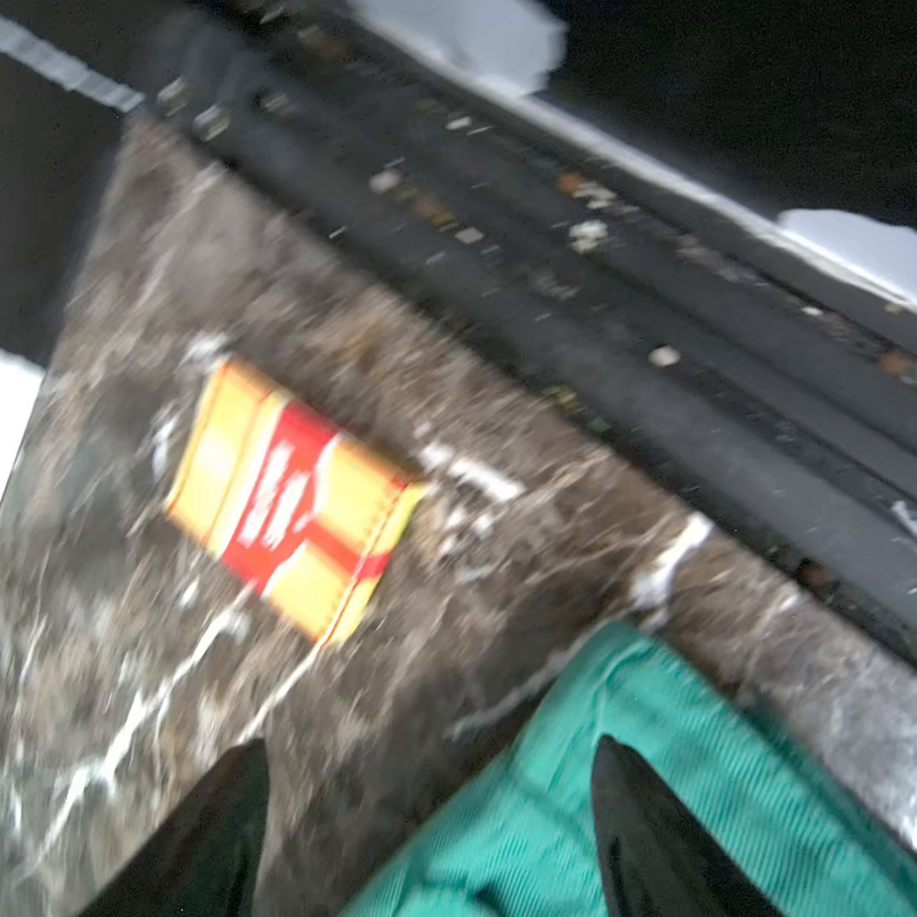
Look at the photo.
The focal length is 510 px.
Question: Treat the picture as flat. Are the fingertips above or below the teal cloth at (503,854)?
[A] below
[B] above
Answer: B

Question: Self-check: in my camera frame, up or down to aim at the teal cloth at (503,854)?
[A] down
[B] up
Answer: A

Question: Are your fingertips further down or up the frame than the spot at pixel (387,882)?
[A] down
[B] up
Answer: B

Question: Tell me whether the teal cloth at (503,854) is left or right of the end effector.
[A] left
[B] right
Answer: B

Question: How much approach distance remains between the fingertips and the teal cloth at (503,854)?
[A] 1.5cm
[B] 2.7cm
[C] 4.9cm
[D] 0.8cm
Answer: B

